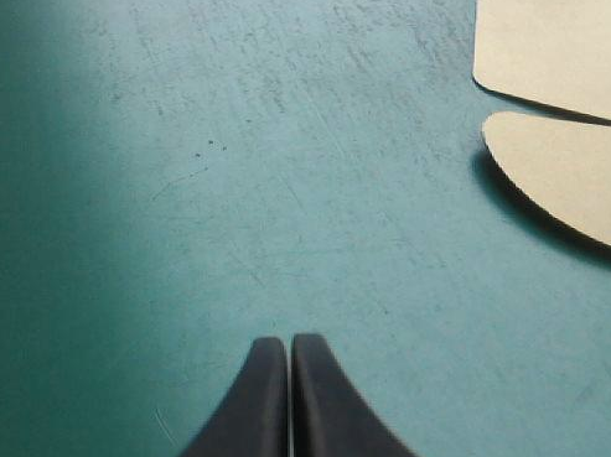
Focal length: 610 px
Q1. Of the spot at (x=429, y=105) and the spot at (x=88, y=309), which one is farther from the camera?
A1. the spot at (x=429, y=105)

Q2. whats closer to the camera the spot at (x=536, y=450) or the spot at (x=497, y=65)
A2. the spot at (x=536, y=450)

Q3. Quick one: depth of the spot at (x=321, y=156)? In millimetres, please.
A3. 372 millimeters

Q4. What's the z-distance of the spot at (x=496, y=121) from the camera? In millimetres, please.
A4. 385 millimeters

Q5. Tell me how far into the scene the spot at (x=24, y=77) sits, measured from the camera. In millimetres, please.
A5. 416 millimeters

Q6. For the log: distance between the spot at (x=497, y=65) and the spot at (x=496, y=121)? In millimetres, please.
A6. 64 millimeters

